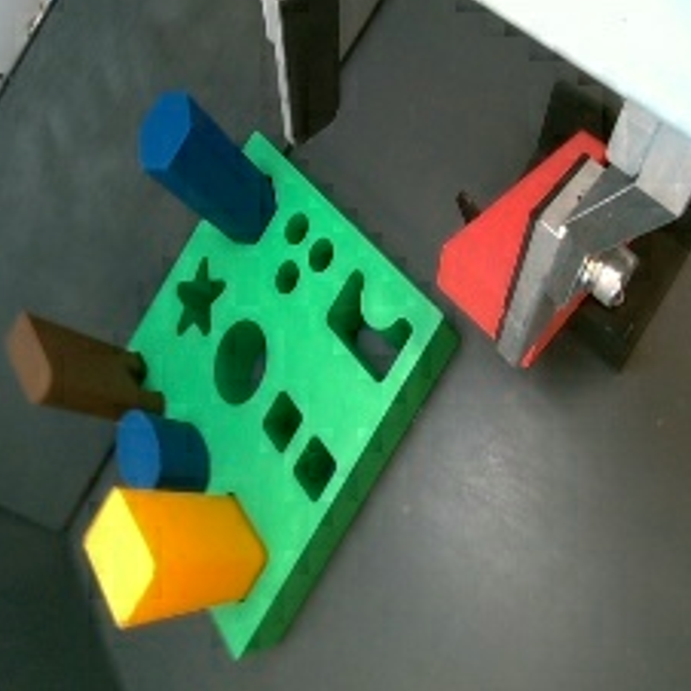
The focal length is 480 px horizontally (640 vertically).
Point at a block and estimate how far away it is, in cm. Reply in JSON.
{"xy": [151, 554], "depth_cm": 25.4}
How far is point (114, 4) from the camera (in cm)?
41.5
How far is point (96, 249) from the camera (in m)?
0.445
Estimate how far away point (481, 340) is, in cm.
36.2
